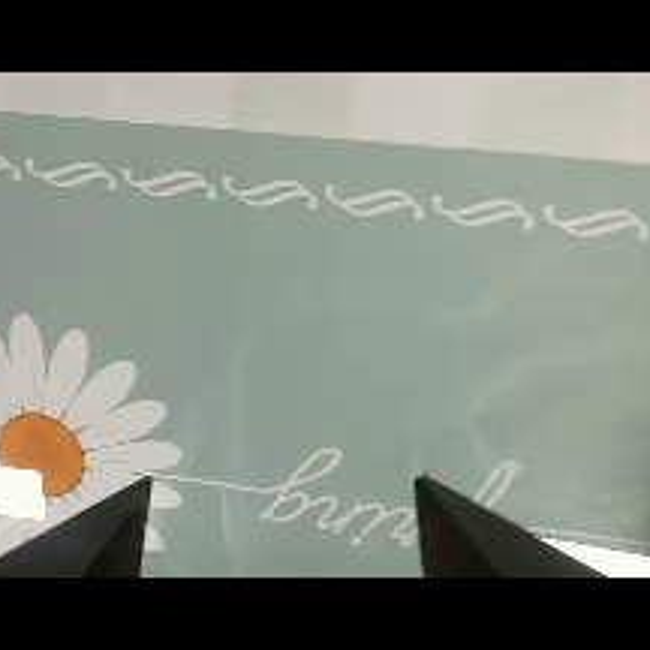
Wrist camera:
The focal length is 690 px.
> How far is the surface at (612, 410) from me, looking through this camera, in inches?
9.8 in.
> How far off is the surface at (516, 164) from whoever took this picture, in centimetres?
23.0 cm.
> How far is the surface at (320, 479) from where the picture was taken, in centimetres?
27.2 cm.
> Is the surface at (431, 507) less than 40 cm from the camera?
Yep.
